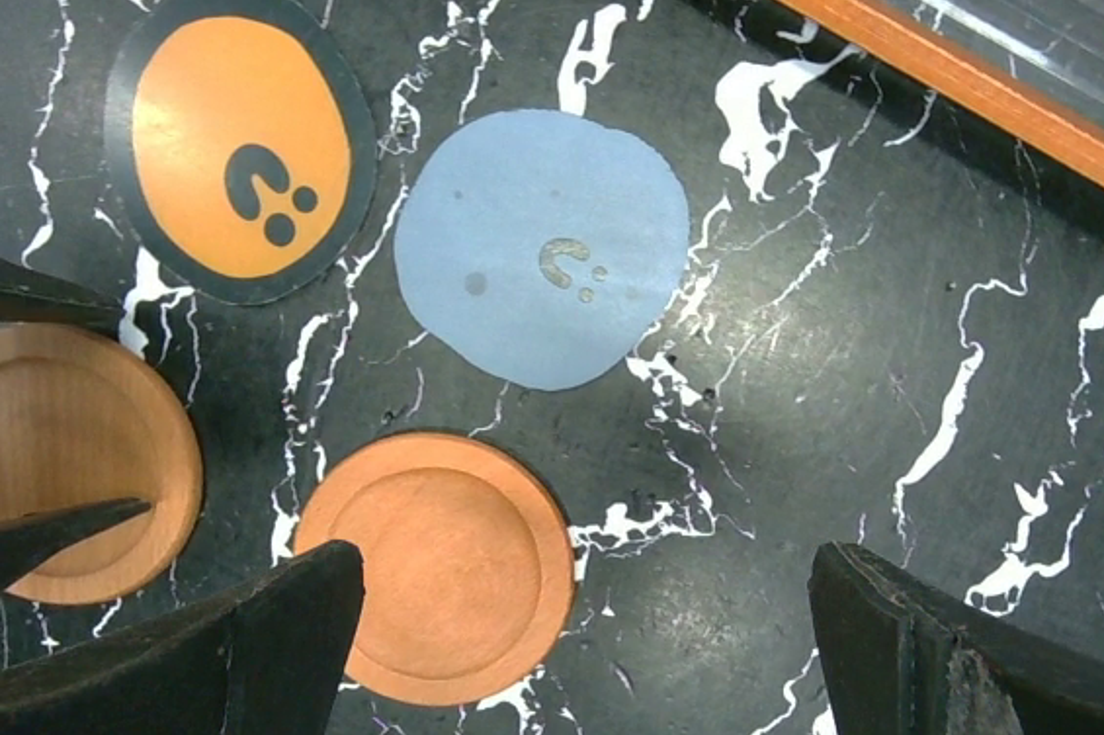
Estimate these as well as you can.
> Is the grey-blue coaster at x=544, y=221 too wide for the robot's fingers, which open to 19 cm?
no
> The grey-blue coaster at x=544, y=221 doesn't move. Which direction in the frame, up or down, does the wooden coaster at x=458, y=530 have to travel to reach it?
up
